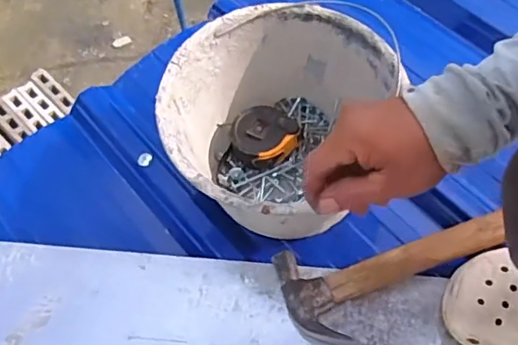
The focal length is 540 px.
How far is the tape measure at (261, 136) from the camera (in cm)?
69.0
